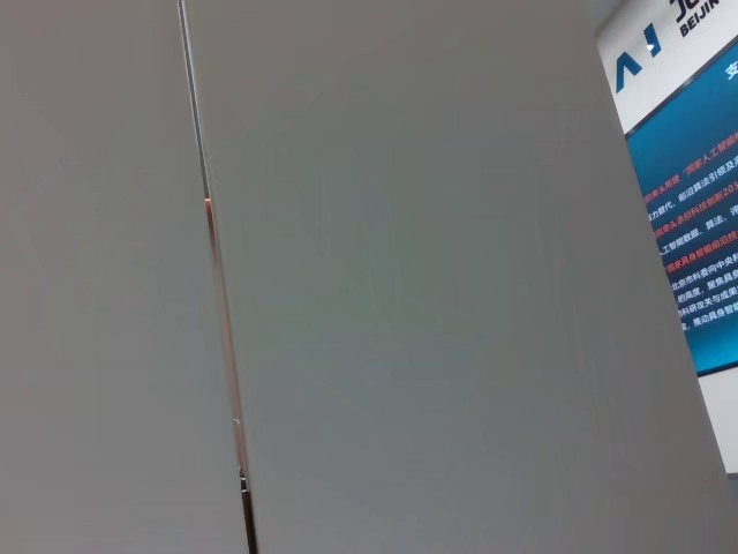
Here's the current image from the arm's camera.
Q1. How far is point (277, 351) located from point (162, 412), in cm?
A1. 8.6 centimeters

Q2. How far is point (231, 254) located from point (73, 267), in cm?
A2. 10.3 centimeters

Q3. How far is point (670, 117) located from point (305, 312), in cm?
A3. 662.6 centimeters

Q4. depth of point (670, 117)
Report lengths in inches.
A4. 250.9 inches

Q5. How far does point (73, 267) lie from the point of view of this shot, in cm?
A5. 46.1 centimeters

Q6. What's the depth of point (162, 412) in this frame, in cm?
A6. 45.6 centimeters

